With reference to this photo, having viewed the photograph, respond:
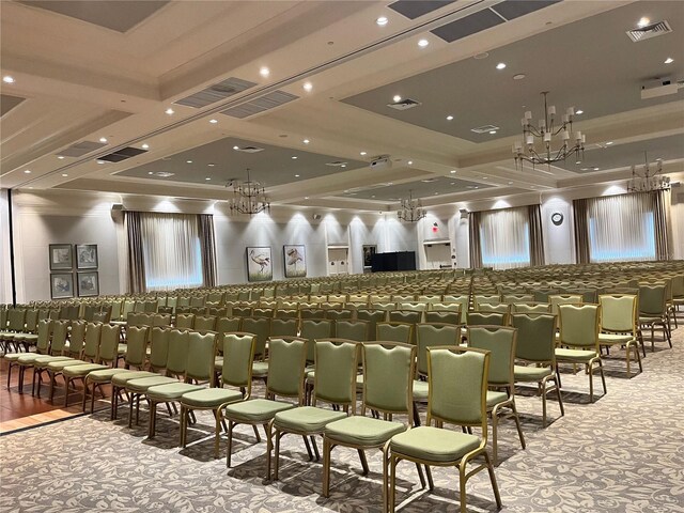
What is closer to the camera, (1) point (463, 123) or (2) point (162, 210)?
(1) point (463, 123)

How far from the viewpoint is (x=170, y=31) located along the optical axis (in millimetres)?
6758

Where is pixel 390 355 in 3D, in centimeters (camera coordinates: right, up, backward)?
(36, -73, -382)

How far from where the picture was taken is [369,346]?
13.0ft

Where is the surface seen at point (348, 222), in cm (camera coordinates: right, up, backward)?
(41, 198, -3033)

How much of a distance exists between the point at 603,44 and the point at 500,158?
8.19 metres

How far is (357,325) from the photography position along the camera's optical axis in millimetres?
5305

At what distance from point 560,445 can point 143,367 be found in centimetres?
458

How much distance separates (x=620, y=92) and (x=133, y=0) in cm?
951

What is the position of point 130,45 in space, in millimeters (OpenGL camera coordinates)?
(-2910, 2910, -7109)

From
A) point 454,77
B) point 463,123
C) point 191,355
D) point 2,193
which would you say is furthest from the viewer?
point 2,193

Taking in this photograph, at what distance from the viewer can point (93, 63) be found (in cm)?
747

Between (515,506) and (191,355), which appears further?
(191,355)

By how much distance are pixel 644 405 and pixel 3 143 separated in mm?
12828

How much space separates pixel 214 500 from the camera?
3510mm

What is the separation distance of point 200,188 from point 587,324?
1723 cm

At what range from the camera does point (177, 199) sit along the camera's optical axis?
20484 millimetres

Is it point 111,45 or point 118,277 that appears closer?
point 111,45

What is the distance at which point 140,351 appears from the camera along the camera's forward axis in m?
6.07

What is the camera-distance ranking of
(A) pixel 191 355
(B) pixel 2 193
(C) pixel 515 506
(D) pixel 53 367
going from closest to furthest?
(C) pixel 515 506
(A) pixel 191 355
(D) pixel 53 367
(B) pixel 2 193

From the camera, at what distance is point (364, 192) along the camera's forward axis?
79.5ft

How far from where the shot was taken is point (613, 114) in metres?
12.7

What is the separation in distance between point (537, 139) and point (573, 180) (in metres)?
11.0
